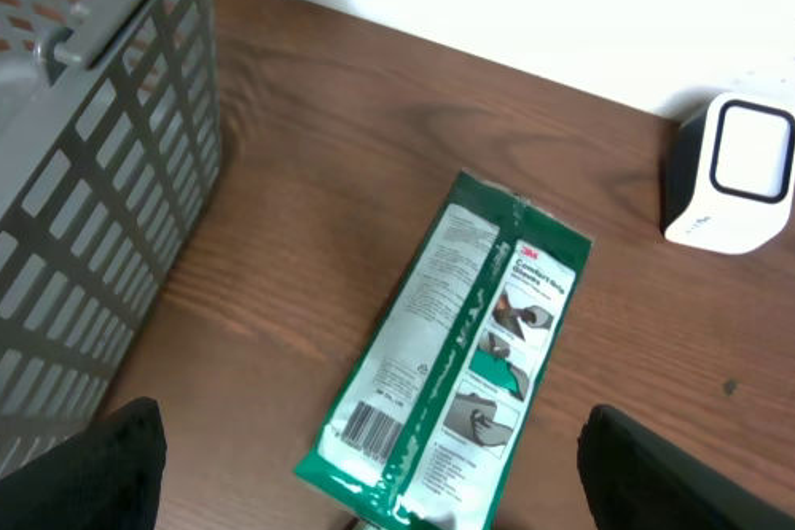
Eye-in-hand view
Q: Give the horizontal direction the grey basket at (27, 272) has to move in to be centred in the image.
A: right
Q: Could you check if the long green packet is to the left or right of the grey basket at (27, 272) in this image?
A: right
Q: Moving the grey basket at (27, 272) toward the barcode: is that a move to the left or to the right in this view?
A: right
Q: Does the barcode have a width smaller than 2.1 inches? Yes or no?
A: yes
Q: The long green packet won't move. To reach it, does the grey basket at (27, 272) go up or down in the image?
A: down
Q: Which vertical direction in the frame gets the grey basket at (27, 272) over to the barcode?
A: down
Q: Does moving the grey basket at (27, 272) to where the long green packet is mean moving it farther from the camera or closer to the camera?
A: farther
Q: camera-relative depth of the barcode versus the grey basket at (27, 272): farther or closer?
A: farther
